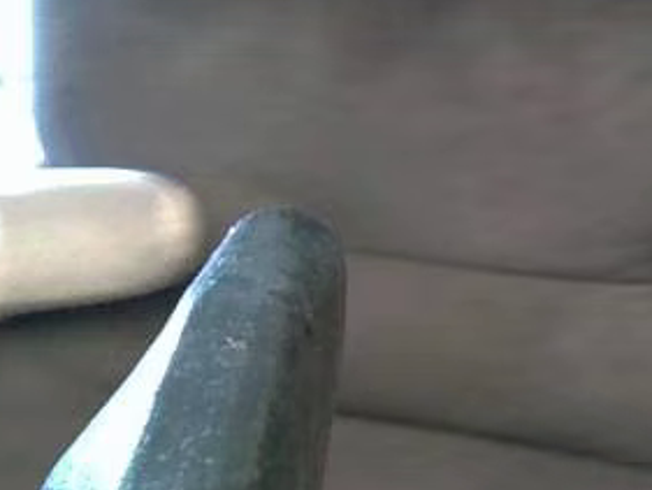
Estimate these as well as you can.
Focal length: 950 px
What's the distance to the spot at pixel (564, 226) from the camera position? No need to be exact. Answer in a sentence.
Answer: From where the picture was taken, the spot at pixel (564, 226) is about 60 cm away.
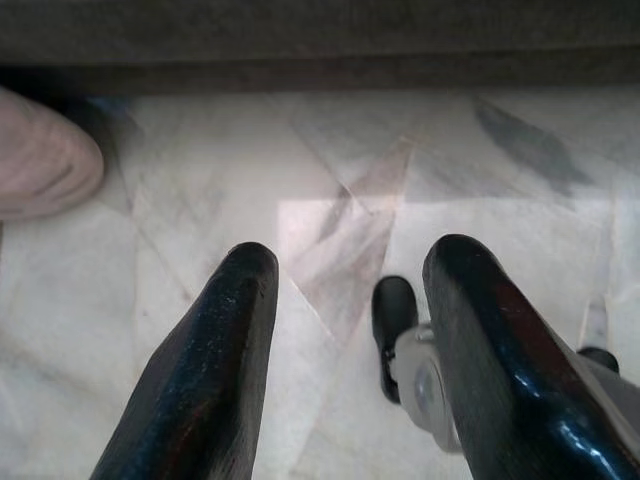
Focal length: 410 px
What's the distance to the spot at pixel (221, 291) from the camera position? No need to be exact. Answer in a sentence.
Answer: From where the picture was taken, the spot at pixel (221, 291) is about 7 cm away.
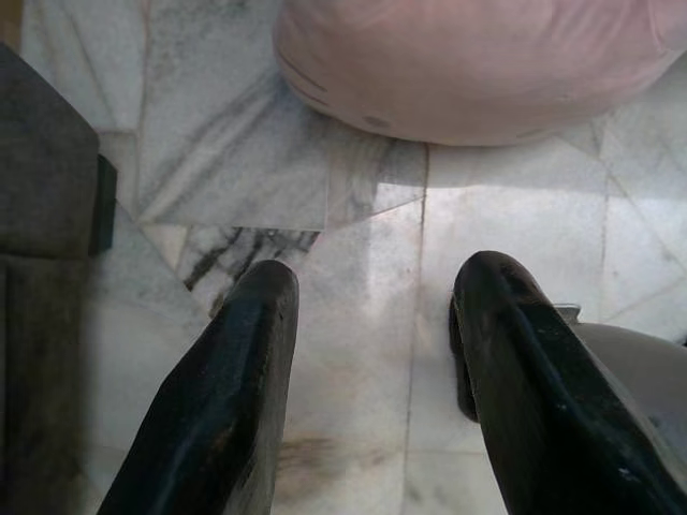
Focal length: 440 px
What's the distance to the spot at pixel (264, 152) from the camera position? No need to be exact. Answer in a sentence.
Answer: From where the picture was taken, the spot at pixel (264, 152) is about 64 cm away.
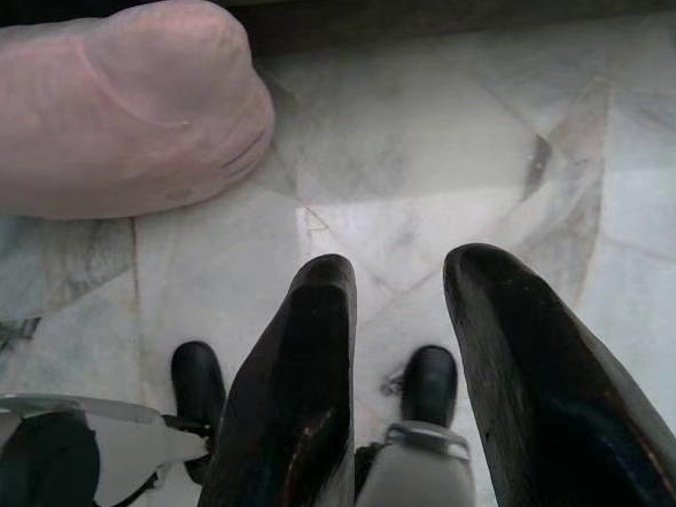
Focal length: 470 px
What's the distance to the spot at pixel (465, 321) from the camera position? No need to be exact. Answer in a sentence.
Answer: From where the picture was taken, the spot at pixel (465, 321) is about 9 cm away.
